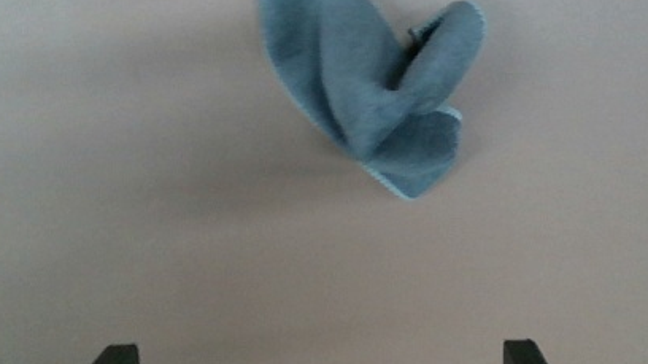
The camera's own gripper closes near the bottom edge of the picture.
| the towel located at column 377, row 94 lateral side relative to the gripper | right |
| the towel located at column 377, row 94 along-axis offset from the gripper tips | 197 mm |
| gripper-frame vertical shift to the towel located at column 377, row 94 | 55 mm up |
